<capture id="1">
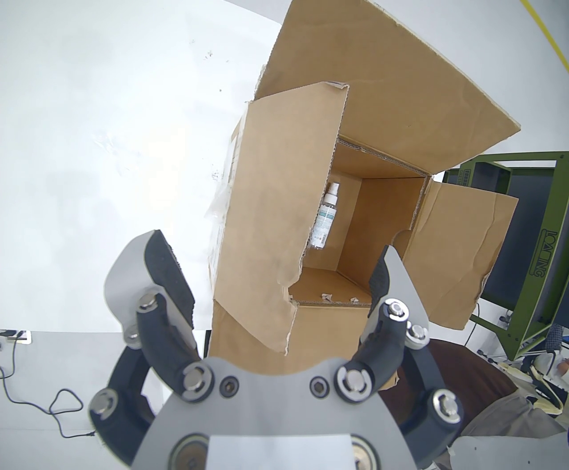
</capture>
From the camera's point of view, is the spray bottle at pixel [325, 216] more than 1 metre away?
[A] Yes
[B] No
[B]
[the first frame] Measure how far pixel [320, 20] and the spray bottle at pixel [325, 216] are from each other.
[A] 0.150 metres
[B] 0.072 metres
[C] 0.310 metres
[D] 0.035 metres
[C]
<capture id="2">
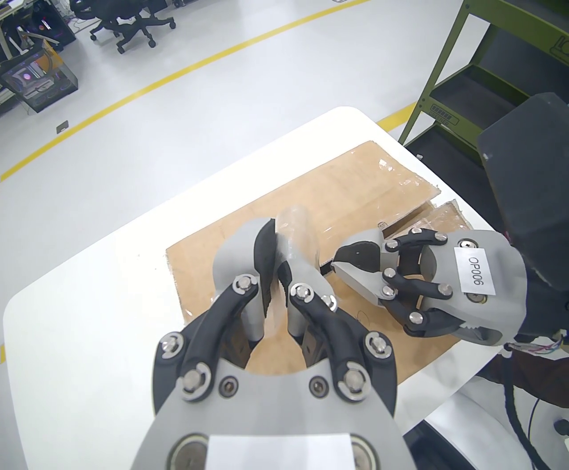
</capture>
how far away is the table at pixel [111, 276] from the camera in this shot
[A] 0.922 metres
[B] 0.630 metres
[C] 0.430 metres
[C]
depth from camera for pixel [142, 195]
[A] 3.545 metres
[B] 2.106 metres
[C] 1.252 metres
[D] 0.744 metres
[C]
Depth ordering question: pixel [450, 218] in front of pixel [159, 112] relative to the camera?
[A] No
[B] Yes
[B]
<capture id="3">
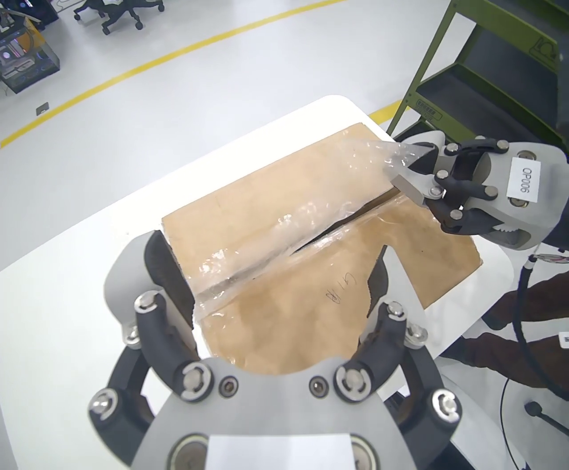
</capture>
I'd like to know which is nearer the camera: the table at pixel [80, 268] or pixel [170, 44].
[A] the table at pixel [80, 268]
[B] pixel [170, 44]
[A]
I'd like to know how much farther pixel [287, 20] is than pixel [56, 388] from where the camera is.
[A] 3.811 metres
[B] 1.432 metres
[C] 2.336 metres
[B]
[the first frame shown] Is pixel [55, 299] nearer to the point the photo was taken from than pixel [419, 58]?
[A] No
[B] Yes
[A]
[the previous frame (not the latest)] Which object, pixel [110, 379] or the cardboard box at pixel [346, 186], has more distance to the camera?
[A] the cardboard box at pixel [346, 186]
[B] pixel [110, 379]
[B]
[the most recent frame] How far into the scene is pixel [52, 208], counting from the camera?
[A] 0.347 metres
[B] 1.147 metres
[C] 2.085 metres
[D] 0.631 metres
[B]
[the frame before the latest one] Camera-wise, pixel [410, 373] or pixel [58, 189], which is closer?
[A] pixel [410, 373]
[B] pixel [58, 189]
[A]
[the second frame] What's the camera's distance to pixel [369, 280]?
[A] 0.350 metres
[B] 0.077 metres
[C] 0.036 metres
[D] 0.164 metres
[D]
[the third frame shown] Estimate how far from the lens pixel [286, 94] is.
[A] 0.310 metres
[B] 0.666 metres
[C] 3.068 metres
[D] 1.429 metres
[D]
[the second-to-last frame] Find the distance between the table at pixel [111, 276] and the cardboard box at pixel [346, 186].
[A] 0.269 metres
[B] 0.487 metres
[B]
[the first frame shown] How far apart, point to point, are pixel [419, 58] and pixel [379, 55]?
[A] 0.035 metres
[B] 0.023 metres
[A]
